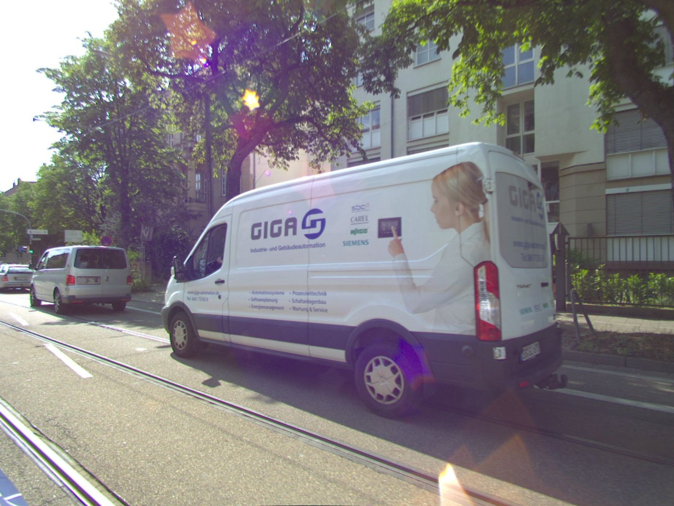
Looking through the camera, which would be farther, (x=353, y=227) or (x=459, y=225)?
(x=353, y=227)

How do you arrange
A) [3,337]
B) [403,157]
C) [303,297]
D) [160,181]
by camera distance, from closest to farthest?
[403,157]
[303,297]
[3,337]
[160,181]

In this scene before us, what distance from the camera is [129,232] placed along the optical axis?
20.8 metres

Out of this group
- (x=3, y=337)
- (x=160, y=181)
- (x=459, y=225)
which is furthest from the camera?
(x=160, y=181)

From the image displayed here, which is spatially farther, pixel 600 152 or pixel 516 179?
pixel 600 152

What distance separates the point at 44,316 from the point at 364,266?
11089mm

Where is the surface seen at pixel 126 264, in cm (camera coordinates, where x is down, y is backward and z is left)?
(33, -1215, 625)

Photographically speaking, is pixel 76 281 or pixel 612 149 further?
pixel 612 149

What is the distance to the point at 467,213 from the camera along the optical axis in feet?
11.6

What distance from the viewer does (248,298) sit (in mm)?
5261

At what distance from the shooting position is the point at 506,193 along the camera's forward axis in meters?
3.39

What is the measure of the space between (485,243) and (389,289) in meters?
0.95

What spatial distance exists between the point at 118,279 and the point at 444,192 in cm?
1105

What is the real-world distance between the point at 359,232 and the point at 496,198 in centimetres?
132

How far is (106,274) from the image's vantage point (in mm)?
11644

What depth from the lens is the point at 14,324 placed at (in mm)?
9914

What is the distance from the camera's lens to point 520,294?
3380mm

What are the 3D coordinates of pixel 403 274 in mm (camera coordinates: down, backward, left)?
(191, -3872, -604)

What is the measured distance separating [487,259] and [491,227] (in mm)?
246

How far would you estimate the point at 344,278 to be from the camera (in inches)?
169

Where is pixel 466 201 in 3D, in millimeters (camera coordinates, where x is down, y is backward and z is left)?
(-418, -3586, -1079)

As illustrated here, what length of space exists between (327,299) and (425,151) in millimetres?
1726

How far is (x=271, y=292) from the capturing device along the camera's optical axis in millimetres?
4990
